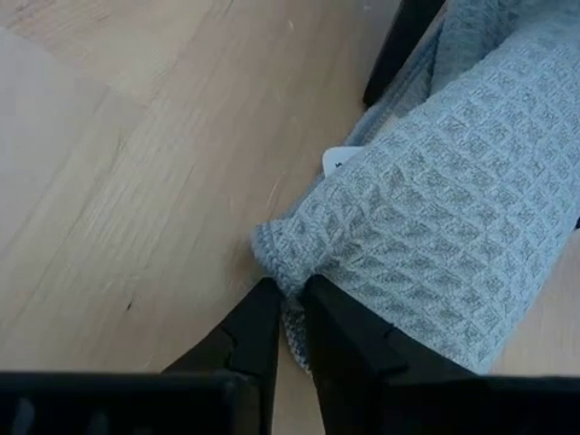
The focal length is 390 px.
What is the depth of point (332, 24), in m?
0.138
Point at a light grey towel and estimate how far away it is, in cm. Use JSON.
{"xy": [434, 225], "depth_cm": 10.1}
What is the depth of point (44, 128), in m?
0.096
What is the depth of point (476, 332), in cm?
9.8
